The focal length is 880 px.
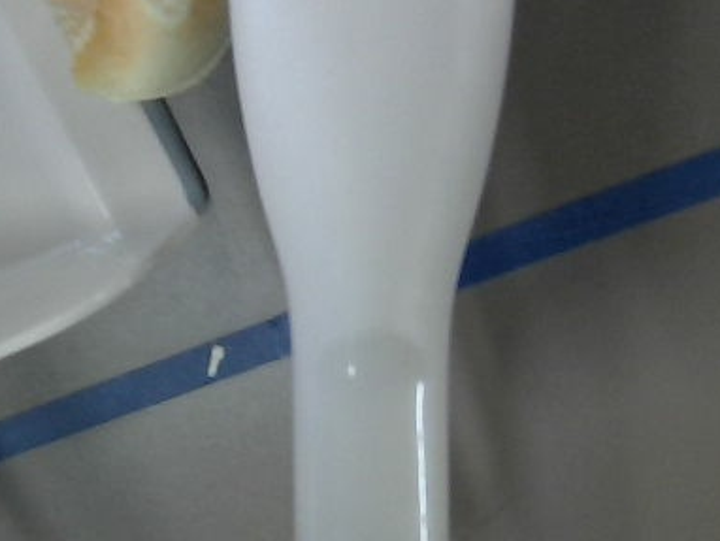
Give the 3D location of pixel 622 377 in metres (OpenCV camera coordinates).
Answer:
(0.059, 0.024, 0.200)

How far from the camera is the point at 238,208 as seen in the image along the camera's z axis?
18.9 cm

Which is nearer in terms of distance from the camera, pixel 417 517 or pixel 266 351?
pixel 417 517

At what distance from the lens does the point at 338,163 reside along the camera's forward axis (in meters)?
0.125

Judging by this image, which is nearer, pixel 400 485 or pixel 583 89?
pixel 400 485

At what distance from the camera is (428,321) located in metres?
0.131

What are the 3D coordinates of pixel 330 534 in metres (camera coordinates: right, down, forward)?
(-0.004, 0.040, 0.129)

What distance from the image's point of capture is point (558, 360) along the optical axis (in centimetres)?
19.9

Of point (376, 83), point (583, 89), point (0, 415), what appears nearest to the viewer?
point (376, 83)

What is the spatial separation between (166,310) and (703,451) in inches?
5.04

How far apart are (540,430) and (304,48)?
0.384ft

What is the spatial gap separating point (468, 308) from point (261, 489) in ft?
0.221

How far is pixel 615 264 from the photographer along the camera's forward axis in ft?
0.631

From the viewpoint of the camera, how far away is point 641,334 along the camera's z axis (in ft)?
0.647

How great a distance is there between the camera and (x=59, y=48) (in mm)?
177

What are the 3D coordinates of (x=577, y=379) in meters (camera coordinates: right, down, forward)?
(0.049, 0.025, 0.201)

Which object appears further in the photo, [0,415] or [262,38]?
[0,415]

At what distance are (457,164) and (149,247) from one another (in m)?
0.086

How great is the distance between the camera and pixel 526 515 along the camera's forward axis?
21.2 centimetres

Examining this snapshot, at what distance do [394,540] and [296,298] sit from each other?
0.128 ft

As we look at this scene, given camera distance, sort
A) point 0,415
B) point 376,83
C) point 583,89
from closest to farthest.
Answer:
point 376,83
point 583,89
point 0,415

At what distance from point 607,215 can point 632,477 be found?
0.211 feet

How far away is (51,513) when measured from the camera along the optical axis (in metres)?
0.213
